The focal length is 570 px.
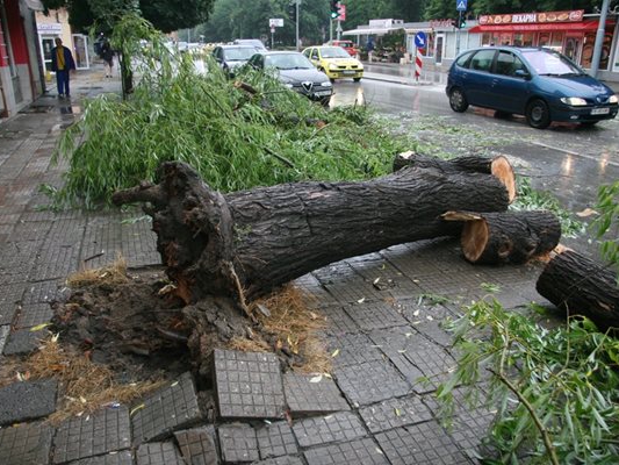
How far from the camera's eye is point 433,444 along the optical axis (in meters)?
2.94

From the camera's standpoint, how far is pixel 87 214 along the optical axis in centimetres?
644

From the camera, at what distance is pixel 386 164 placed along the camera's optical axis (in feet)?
24.6

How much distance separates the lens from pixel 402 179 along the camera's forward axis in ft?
17.3

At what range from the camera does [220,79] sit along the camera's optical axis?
7.57 meters

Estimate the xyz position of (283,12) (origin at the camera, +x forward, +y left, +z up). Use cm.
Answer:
(7016, 316, 2717)

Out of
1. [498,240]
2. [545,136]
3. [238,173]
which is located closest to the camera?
[498,240]

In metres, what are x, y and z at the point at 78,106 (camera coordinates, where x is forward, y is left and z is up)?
(16.77, 6.85, 3.73)

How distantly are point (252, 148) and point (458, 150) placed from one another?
5.14 m

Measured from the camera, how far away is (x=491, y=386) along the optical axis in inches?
99.7

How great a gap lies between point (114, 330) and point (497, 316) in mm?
2458

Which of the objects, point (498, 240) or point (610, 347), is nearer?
point (610, 347)

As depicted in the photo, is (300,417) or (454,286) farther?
(454,286)

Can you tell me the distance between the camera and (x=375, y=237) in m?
4.79

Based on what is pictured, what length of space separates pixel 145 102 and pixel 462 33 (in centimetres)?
3561

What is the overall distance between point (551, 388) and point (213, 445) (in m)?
1.60

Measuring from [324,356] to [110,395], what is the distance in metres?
1.31

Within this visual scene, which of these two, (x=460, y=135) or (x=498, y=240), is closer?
(x=498, y=240)

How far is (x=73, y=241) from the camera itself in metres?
5.57

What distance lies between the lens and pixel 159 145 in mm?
6403

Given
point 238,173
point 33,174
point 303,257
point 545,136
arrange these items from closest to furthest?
point 303,257 → point 238,173 → point 33,174 → point 545,136

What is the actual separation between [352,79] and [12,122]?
17006mm

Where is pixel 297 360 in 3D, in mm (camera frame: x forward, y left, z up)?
(3554, 73, -802)
